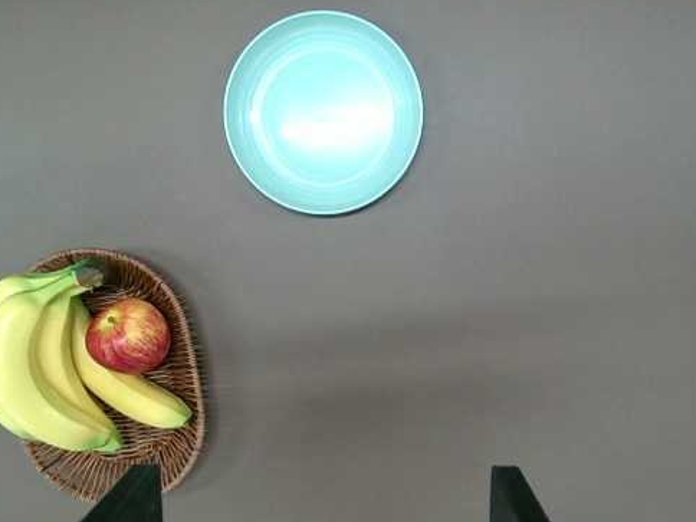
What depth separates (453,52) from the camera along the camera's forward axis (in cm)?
56.4

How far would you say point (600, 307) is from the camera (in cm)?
57.8

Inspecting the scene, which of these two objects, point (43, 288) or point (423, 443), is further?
point (423, 443)

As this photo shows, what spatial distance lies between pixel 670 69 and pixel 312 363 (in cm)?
47.6

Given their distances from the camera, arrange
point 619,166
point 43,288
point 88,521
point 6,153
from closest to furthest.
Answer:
point 88,521 < point 43,288 < point 619,166 < point 6,153

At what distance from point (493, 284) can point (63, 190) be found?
467 mm

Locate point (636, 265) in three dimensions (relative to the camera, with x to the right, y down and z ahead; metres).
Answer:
(0.301, 0.005, 0.572)

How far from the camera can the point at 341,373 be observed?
0.60 metres

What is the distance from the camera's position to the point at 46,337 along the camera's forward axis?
1.723 ft

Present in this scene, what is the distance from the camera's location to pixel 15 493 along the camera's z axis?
63.6cm

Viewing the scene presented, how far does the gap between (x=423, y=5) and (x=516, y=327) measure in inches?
13.58

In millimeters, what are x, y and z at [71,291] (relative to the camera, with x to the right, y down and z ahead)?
(-262, 29, 532)

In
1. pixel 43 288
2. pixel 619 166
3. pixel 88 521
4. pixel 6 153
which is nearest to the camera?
pixel 88 521

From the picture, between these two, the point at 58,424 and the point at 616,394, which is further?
the point at 616,394

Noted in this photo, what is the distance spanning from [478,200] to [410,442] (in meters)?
0.27

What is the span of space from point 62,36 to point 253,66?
0.21 meters

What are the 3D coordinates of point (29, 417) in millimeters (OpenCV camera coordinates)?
(-286, 141, 504)

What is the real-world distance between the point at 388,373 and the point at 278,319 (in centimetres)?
13.2

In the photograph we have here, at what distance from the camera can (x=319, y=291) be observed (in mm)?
594

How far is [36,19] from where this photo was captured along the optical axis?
585 millimetres

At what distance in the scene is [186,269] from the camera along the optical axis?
0.60 meters

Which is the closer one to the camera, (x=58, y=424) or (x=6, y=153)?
(x=58, y=424)

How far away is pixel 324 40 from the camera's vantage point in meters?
0.56
